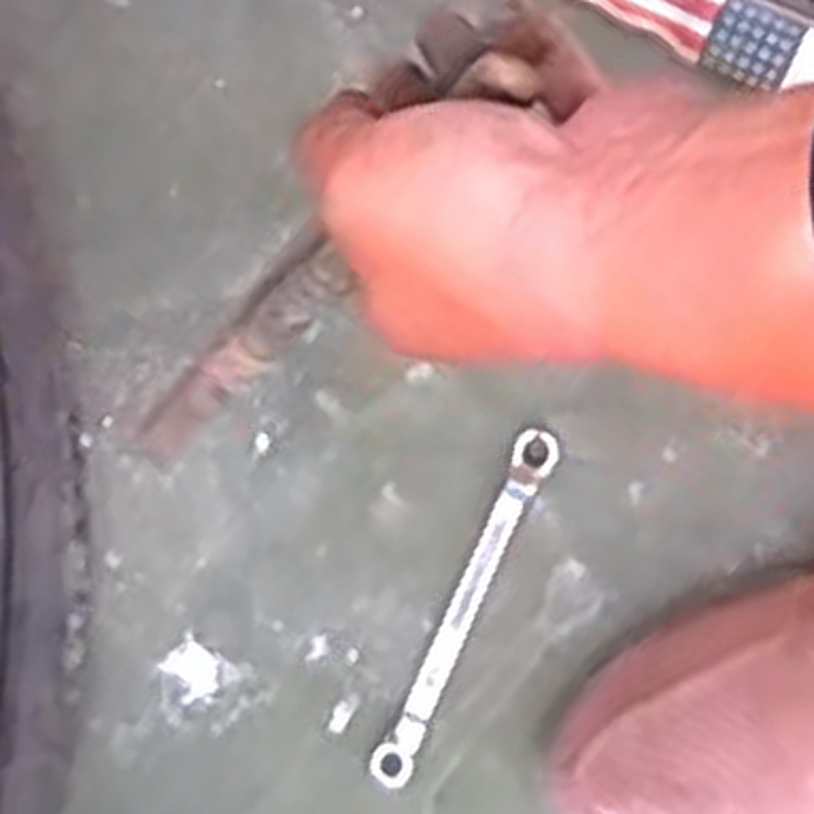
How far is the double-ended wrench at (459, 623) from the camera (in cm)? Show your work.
Edges: (545, 430), (380, 785)
Actual size across the view ≈ 14.6 cm
Size in the image = √((545 − 380)² + (785 − 430)²) = 391 px
Focal length ≈ 1630 px
Distance = focal length × actual size ÷ size in the image = 1630 × 14.6 ÷ 391 = 60.9 cm
